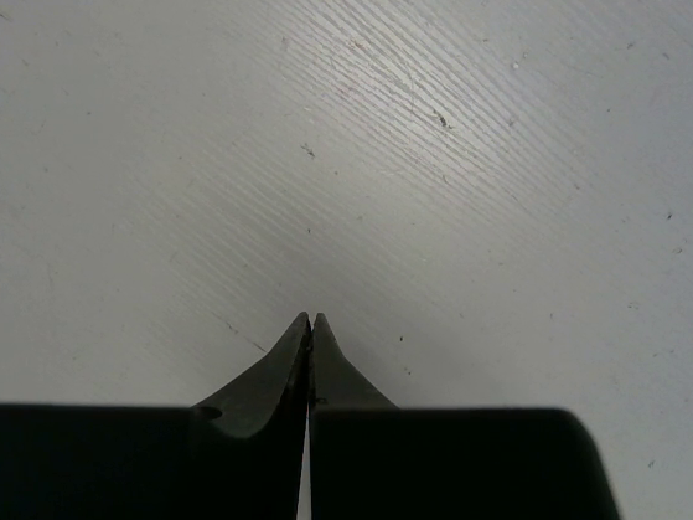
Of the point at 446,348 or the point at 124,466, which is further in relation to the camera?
the point at 446,348

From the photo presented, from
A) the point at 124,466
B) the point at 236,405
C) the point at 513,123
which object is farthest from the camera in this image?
the point at 513,123

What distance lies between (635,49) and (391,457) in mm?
239

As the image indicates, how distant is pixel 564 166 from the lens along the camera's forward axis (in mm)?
220

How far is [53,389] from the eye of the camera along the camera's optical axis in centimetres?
25.0

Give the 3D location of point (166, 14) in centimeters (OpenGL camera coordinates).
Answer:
(-8.3, 11.3, -22.2)

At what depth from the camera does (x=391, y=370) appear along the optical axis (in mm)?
237

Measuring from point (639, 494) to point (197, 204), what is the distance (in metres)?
0.258

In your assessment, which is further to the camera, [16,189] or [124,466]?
[16,189]

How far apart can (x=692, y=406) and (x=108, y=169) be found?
0.988 ft

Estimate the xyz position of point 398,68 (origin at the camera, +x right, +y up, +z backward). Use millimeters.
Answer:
(23, 85, -218)

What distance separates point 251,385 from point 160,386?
0.587ft

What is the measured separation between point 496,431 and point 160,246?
8.98 inches

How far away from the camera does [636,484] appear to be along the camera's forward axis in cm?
23.7

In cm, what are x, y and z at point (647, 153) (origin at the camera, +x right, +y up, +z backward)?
(13.2, 4.7, -21.6)

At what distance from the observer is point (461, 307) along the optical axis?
9.09 inches

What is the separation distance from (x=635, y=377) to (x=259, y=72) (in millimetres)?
226

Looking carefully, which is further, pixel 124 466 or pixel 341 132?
pixel 341 132

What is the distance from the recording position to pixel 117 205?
235 millimetres

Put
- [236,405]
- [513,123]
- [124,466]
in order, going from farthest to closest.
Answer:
[513,123]
[236,405]
[124,466]

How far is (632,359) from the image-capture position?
22.9 cm

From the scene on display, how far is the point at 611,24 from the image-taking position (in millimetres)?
210

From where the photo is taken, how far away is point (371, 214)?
228mm
